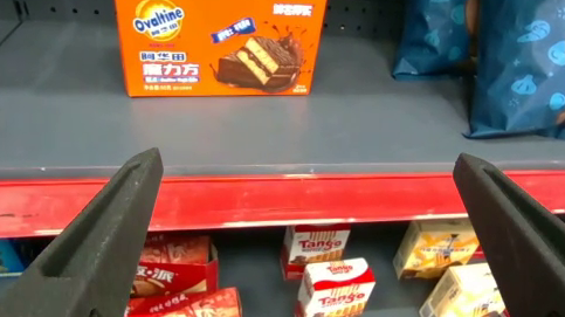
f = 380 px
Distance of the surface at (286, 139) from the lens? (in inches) 12.8 in
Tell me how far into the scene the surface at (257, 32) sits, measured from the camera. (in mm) 335 mm
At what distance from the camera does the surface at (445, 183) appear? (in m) 0.328 m
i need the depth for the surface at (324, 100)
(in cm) 38.9 cm
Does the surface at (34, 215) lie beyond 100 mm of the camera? yes
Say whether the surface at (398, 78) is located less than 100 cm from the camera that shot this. yes
